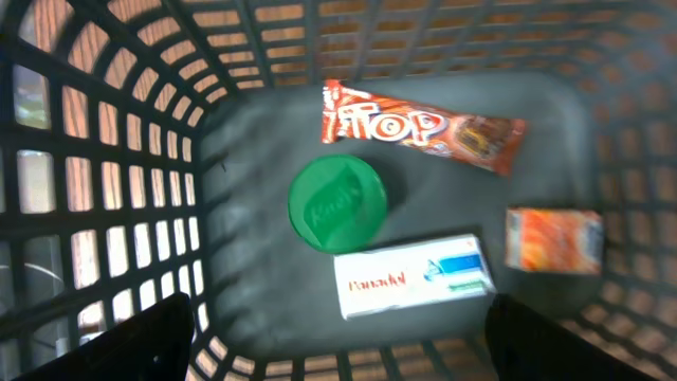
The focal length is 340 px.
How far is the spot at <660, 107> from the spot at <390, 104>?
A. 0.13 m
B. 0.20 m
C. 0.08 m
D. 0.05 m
B.
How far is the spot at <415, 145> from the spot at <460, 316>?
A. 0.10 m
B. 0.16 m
B.
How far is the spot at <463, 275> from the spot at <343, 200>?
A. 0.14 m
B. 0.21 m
A.
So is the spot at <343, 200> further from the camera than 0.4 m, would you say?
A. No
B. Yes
A.
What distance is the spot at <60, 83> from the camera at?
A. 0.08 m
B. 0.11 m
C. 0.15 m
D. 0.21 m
C.
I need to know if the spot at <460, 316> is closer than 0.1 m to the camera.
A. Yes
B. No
B.
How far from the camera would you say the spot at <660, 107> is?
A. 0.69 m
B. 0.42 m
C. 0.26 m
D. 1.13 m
C.
